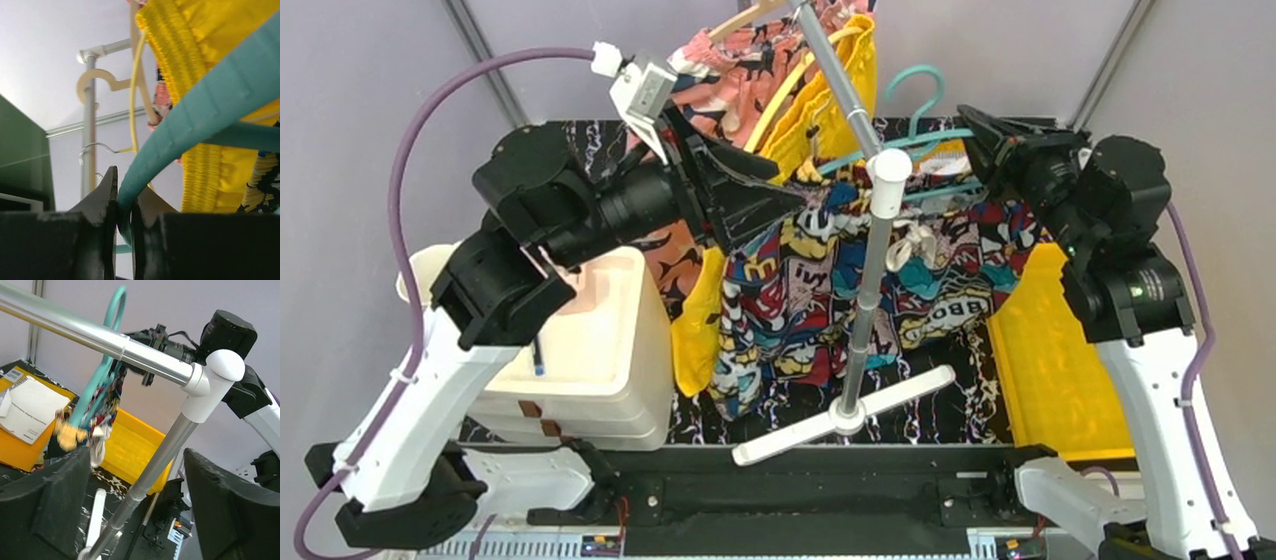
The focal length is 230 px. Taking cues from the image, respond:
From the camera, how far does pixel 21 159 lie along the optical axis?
1678 millimetres

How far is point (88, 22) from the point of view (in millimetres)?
577

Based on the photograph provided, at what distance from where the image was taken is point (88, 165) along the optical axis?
31.5 cm

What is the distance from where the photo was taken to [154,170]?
75 millimetres

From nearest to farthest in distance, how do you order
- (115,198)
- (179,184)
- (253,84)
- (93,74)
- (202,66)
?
(253,84) → (115,198) → (202,66) → (93,74) → (179,184)

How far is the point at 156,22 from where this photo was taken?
28.8 cm

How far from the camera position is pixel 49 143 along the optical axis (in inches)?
40.47

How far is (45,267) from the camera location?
0.096ft

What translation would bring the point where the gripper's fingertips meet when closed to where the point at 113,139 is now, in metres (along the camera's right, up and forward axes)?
(-0.108, 0.022, 0.836)

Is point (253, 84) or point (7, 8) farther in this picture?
point (7, 8)

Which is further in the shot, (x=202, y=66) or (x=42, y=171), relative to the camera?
(x=42, y=171)

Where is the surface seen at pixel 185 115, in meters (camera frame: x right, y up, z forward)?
(0.012, 0.007, 0.062)

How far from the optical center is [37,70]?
691 millimetres

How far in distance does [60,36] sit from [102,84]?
9.28 inches

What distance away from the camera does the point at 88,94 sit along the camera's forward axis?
409mm

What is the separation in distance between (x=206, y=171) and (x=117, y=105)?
677mm

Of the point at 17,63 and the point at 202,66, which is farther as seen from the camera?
the point at 17,63

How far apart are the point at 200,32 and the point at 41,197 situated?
2588 millimetres

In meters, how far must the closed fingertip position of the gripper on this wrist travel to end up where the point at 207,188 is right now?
0.202

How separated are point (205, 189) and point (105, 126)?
0.738m

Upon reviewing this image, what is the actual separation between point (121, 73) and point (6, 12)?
14.55 inches

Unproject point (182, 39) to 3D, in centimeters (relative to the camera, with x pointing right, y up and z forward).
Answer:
(5.4, 12.7, 29.1)

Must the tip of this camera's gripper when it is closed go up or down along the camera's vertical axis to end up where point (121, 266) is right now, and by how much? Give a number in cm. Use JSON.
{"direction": "down", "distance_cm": 45.2}

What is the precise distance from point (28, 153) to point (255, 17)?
1.658m

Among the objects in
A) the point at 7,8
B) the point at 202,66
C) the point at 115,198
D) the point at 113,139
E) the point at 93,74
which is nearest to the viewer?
the point at 115,198

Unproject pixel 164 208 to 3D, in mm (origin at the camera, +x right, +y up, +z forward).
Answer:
(9, -25, 83)

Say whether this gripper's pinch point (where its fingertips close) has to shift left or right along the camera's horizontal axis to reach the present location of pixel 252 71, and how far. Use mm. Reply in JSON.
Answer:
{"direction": "right", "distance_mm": 34}
